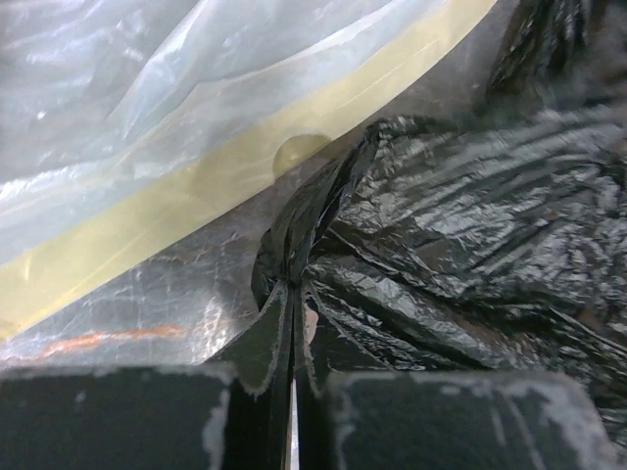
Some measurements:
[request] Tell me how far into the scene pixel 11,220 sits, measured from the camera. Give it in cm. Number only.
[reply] 13.8
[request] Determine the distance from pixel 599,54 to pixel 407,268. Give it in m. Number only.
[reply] 0.186
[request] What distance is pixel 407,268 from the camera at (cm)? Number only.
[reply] 22.5
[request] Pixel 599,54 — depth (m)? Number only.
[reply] 0.266
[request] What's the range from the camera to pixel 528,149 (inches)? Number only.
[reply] 10.0
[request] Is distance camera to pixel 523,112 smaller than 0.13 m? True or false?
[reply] false
